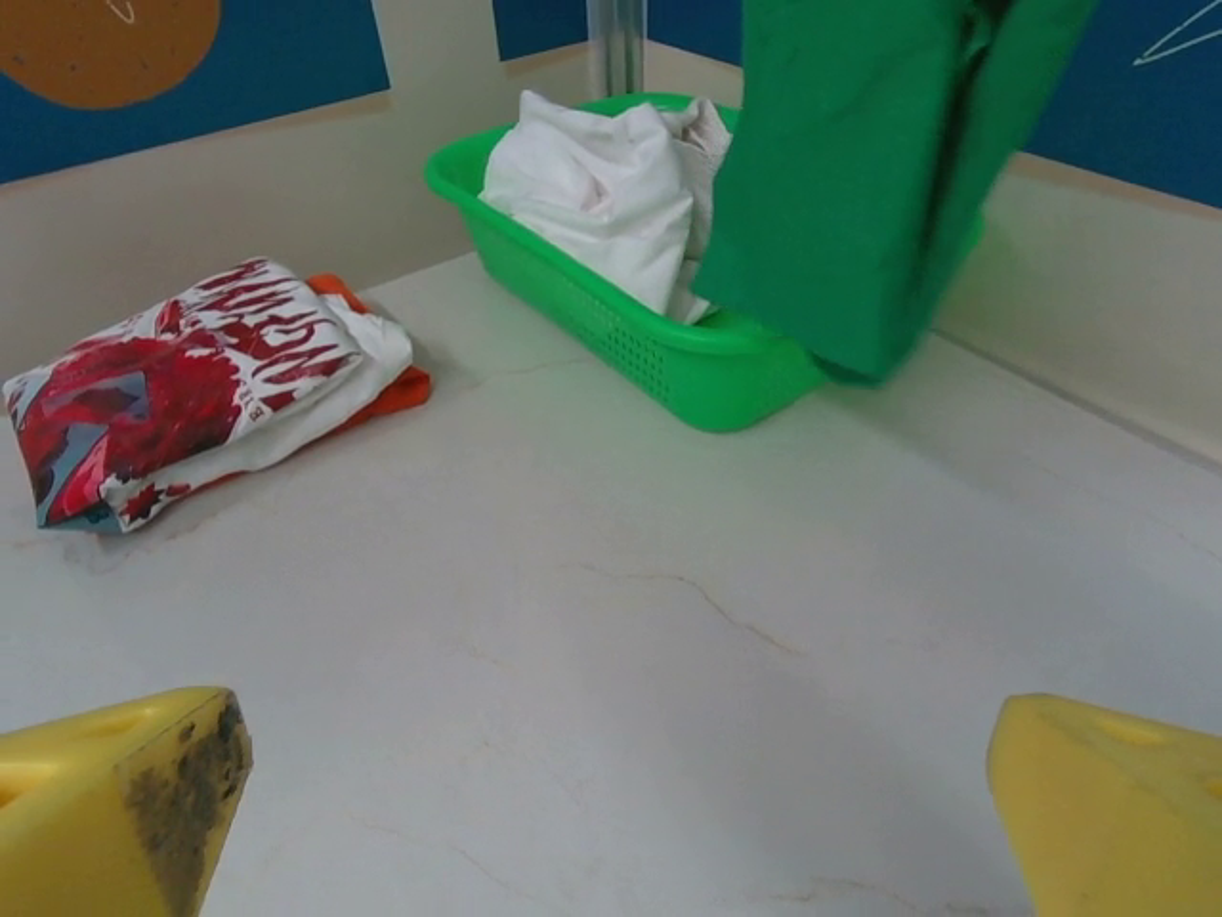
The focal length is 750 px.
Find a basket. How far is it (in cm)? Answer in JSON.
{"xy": [722, 373], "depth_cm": 42.4}
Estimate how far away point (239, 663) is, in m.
0.367
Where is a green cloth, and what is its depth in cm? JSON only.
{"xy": [888, 109], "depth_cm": 22.6}
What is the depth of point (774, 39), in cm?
24.4
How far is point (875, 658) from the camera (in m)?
0.354
